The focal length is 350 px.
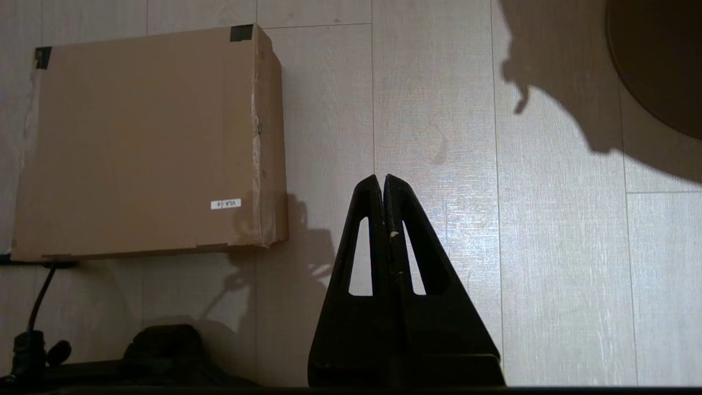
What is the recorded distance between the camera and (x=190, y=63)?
46.8cm

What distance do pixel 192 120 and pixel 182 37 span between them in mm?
119

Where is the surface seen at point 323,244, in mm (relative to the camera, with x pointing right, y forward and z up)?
(-45, 551, -71)

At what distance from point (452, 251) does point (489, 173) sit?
0.134 meters

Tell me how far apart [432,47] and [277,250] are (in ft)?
1.324

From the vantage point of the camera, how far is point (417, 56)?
0.555 meters

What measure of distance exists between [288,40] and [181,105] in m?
0.205

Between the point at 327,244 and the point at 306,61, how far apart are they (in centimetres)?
29.4

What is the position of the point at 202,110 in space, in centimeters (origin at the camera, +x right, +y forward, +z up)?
(-19.7, 46.0, 11.6)

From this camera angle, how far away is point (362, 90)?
21.91 inches

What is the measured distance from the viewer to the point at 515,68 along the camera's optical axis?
546 millimetres

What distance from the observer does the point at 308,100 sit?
55.9 cm

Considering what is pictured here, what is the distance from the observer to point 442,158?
0.549m

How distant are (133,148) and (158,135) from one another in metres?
0.035

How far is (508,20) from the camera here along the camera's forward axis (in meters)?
0.549

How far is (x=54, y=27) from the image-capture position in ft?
1.890

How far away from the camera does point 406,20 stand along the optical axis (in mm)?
558

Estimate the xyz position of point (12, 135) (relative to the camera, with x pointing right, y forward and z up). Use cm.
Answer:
(-55.5, 57.0, 10.3)
